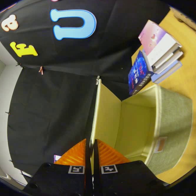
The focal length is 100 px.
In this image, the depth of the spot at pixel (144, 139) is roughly 33.1cm.
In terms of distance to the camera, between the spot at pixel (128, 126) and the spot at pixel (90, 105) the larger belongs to the spot at pixel (90, 105).
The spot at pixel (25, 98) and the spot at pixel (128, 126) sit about 128.1cm from each other.
